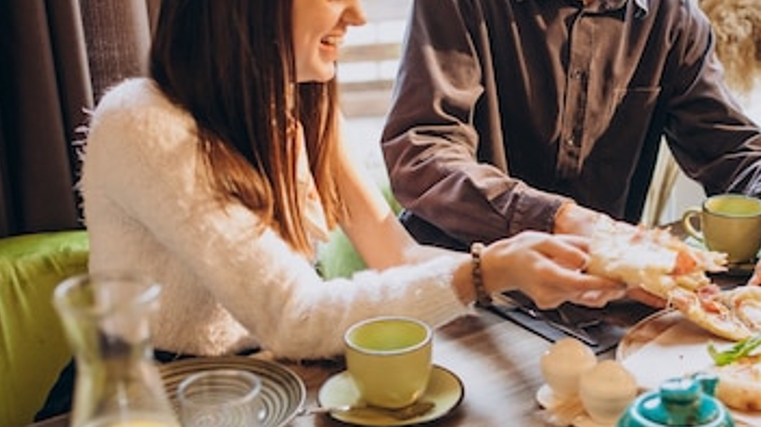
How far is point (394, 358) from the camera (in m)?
1.36
